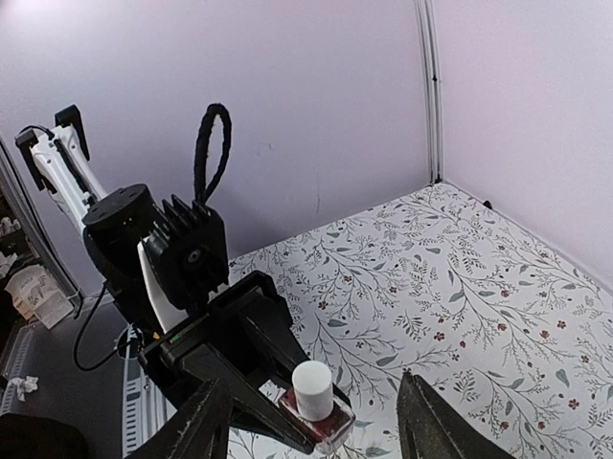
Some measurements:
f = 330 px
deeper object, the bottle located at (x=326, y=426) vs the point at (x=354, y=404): point at (x=354, y=404)
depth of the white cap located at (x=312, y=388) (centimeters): 11.0
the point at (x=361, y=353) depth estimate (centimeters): 46.1
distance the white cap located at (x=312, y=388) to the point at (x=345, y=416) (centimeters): 3.5
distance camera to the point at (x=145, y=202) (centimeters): 21.1
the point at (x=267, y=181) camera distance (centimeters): 73.7
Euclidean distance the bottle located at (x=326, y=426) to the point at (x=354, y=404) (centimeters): 31.3
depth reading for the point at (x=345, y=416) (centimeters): 12.9
